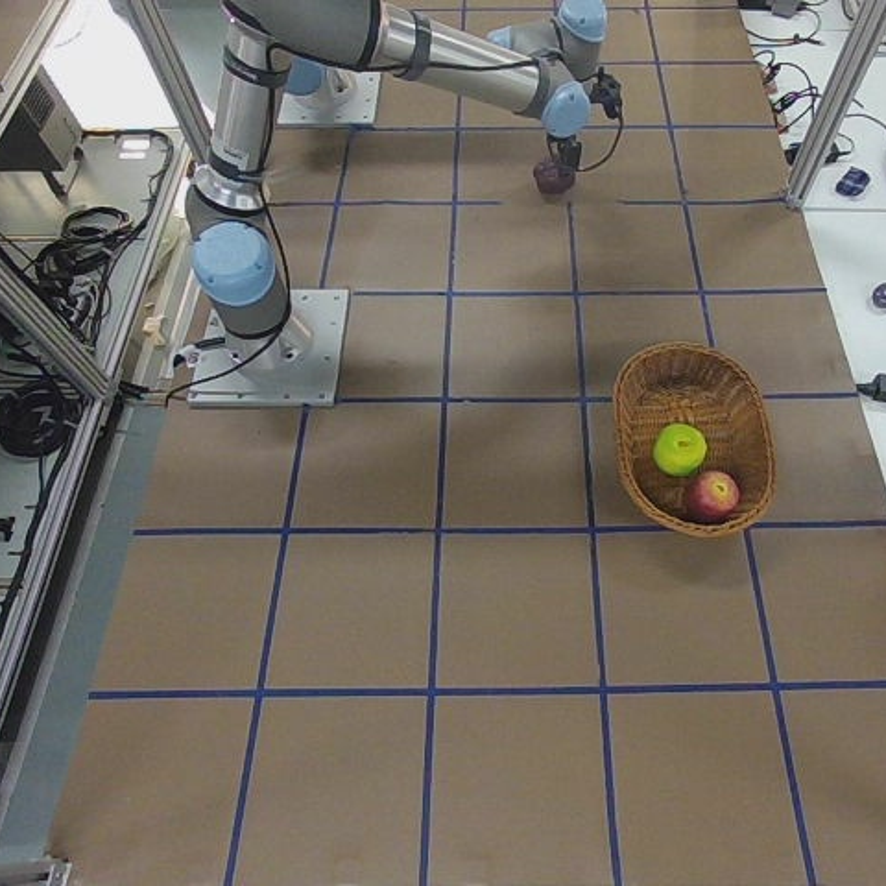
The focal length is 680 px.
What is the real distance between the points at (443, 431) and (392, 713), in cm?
44.6
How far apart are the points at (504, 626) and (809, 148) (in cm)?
105.3
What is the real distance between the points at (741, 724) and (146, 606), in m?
0.863
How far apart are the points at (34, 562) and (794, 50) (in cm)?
236.9
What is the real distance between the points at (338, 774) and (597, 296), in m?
0.903
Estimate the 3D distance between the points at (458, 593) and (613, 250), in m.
0.745
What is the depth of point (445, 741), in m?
0.914
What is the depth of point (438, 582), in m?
1.025
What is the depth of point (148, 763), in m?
0.903
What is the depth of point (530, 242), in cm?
136.2
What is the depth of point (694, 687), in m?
0.945
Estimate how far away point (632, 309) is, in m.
1.276
